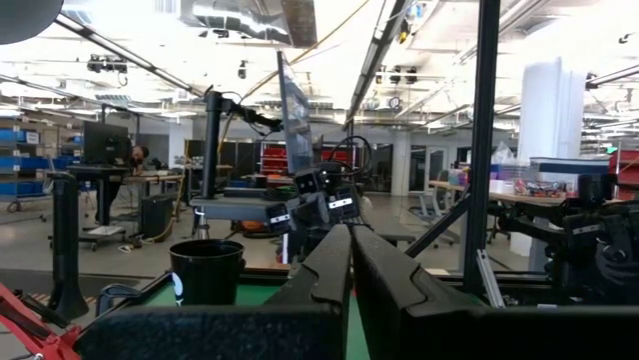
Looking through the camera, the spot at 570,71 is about 3.6 meters away.
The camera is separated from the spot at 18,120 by 5.1 meters.
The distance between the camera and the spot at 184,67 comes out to 5.1 meters.
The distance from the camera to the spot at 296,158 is 1.3 meters.
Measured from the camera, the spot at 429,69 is 5.0 meters away.
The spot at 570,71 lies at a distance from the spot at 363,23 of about 2.4 meters.
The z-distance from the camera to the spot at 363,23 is 3.7 meters.
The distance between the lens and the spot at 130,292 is 0.6 meters.
